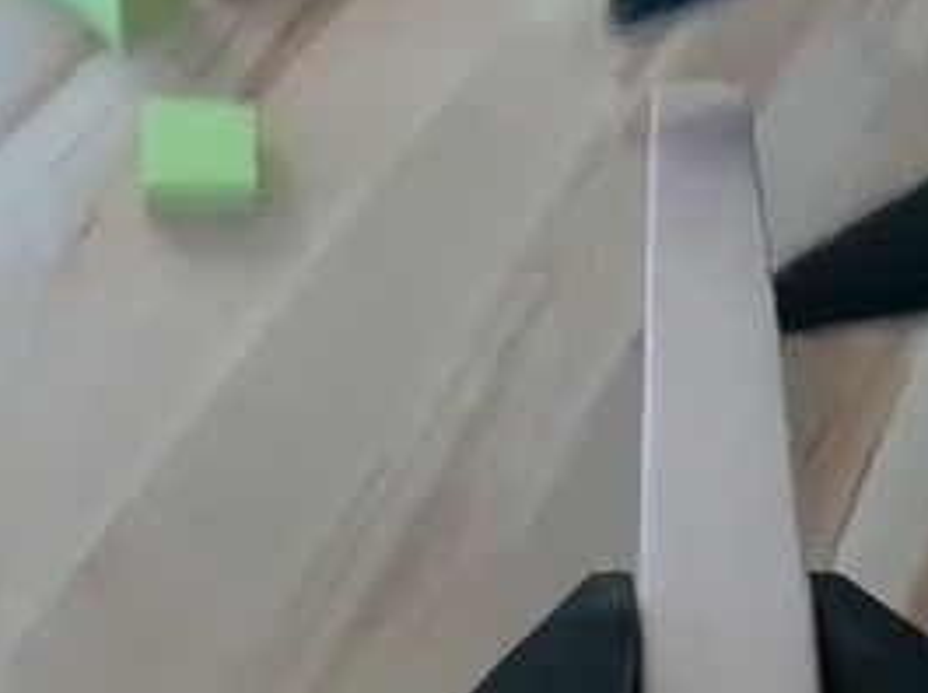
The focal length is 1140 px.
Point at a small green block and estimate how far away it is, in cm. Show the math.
Pixel: (201, 131)
Edges: (201, 99), (201, 215)
Size in pixels = 215 - 99 = 116 px
Real size ≈ 3.3 cm
Distance from the camera = focal length × real size / size in pixels = 1140 × 3.3 / 116 = 32.4 cm
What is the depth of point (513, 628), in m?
0.315
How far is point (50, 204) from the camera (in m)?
0.314
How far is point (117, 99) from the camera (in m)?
0.332
